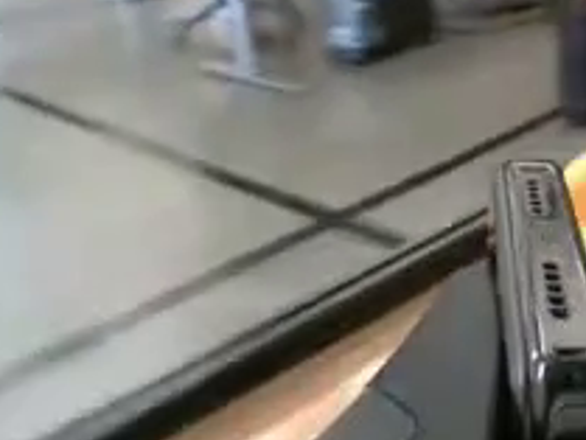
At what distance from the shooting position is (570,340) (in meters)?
0.079

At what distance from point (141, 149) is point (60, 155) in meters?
0.284

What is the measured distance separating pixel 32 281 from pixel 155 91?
5.129 ft

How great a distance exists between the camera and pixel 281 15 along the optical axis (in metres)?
4.228

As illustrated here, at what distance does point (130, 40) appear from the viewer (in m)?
4.557

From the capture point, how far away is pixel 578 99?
2813mm

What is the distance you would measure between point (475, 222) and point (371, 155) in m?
2.382

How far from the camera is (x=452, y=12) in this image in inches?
164.32

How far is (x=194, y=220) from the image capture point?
2612mm

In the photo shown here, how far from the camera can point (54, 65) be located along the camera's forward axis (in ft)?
14.039

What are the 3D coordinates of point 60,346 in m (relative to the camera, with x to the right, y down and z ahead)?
(-0.486, 0.267, 2.102)

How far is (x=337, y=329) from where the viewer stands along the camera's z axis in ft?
1.508

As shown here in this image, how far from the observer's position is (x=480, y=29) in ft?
13.390

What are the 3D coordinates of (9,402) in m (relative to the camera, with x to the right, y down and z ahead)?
(-0.538, 0.352, 1.931)

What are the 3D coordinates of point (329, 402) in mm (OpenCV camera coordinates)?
(18, 81, 418)
